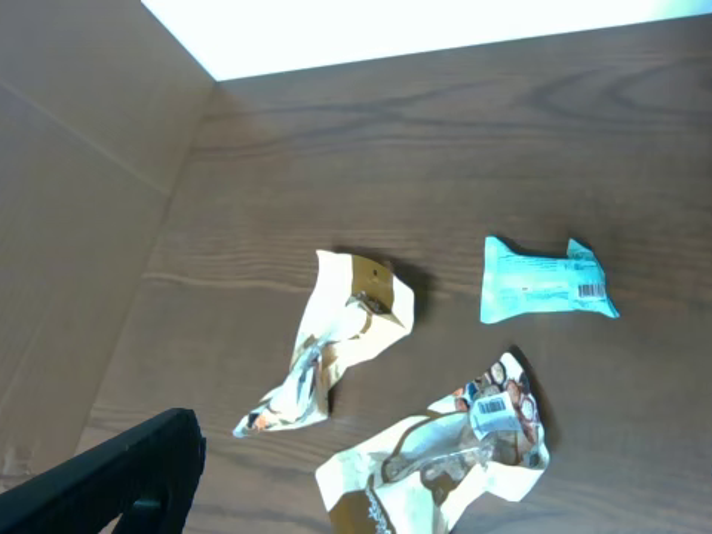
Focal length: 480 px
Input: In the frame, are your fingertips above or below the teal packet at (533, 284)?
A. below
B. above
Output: A
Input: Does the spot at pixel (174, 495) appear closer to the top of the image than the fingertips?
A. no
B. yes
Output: A
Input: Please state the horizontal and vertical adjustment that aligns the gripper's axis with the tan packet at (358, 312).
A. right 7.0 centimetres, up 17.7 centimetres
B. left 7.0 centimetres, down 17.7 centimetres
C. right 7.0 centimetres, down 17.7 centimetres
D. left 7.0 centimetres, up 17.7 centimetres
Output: B
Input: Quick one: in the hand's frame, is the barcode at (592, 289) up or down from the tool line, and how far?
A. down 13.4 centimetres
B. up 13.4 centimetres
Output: A
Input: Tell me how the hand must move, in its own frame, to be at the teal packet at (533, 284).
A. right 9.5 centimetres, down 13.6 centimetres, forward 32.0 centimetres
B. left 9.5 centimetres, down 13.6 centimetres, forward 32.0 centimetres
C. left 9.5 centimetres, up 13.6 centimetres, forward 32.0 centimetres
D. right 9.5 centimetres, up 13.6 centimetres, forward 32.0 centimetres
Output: A
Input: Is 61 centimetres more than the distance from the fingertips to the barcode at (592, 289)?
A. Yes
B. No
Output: A
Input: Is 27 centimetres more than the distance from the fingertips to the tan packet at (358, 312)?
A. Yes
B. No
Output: B
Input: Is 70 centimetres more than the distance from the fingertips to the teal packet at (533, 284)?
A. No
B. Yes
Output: B
